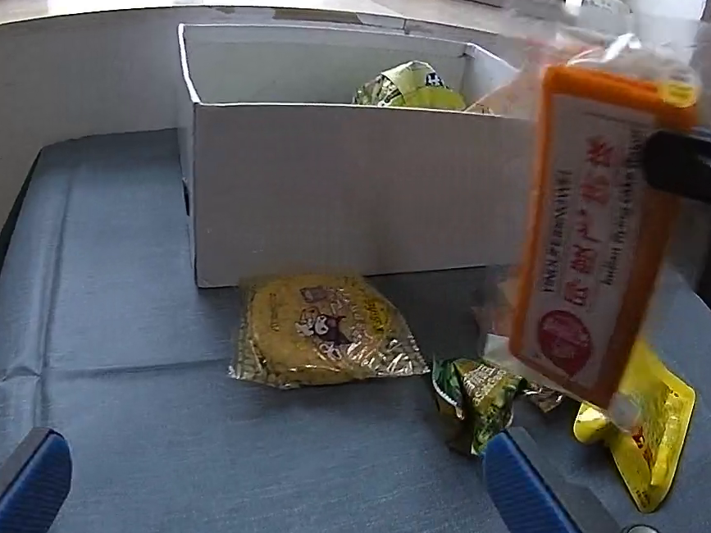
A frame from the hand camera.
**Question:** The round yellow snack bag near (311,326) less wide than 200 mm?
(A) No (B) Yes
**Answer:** B

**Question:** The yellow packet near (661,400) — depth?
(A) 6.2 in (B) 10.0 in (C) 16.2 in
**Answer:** B

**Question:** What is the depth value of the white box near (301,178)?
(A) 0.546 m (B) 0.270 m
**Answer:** B

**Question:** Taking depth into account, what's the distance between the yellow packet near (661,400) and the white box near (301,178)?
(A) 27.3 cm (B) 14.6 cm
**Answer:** A

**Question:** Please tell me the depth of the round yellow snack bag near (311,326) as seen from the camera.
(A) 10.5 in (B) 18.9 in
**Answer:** A

